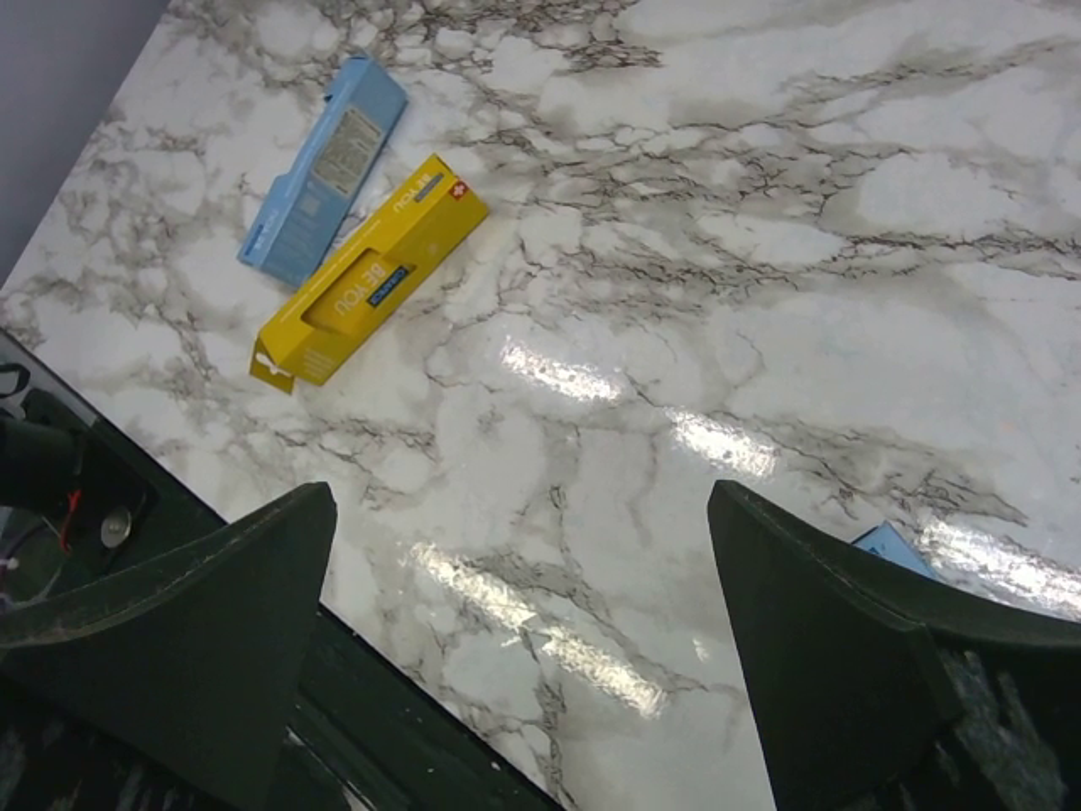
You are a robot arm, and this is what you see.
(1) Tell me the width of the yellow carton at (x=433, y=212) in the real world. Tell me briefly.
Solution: About 0.049 m across.
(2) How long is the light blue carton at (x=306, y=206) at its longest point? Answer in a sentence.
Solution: It's 0.157 m long.
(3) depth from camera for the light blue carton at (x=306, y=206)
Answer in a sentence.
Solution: The camera is 0.441 m from the light blue carton at (x=306, y=206).
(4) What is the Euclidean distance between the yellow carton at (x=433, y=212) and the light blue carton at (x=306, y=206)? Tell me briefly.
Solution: Just about 0.109 m.
